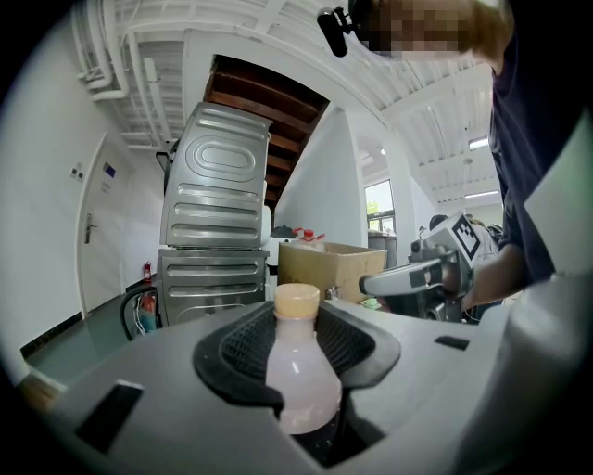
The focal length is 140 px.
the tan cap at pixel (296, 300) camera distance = 0.088 m
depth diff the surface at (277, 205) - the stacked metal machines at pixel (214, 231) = 2.023 m
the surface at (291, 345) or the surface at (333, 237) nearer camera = the surface at (291, 345)
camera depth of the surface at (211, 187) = 0.587 m
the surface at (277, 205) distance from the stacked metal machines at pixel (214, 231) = 2.094 m
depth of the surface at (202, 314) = 0.525 m
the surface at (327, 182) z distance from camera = 1.463 m
